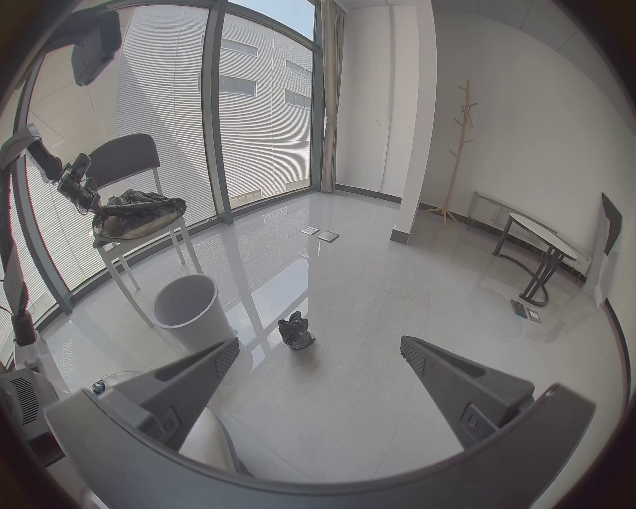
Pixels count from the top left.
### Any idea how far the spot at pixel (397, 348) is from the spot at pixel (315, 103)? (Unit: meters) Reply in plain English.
2.76 m

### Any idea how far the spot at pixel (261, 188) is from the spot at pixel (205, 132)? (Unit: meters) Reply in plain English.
0.84 m

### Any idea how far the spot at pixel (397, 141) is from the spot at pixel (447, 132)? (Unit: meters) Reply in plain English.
0.65 m

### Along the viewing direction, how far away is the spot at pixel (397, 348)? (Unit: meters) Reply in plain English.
I'd say 0.57 m.

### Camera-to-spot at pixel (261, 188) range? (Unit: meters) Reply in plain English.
I'd say 1.82 m.

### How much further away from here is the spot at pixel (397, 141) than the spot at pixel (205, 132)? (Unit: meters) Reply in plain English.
The gap is 0.78 m.

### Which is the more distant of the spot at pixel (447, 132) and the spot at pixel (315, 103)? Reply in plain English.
It's the spot at pixel (315, 103).

